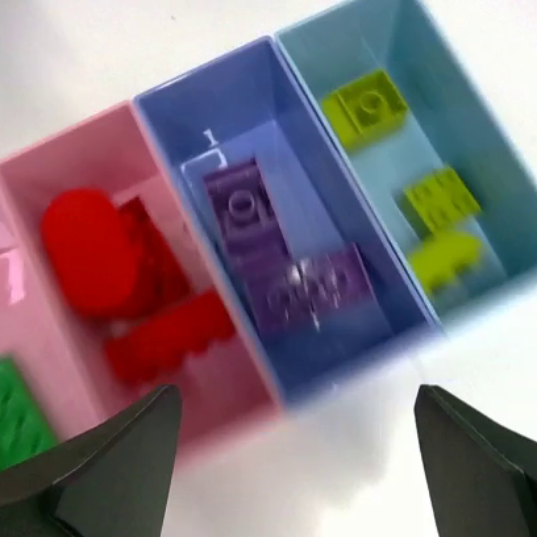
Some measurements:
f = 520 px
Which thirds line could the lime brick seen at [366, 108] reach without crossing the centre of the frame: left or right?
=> right
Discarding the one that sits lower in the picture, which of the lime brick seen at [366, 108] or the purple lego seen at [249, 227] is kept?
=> the lime brick
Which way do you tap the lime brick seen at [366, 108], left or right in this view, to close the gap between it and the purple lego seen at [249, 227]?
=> left
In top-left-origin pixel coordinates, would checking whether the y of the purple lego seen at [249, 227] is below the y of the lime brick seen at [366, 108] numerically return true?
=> no
